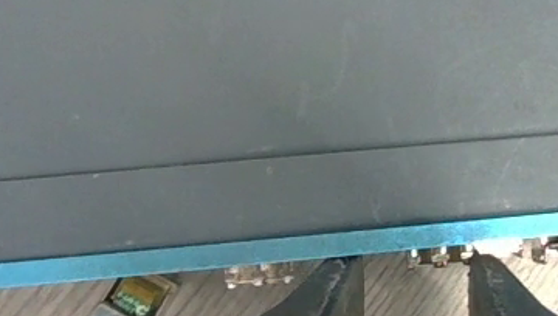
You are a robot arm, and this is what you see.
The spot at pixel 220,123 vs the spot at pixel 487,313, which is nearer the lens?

spot at pixel 487,313

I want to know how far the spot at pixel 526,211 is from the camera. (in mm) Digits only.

126

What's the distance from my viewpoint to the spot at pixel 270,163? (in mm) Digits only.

133

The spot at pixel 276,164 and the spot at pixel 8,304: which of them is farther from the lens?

spot at pixel 8,304

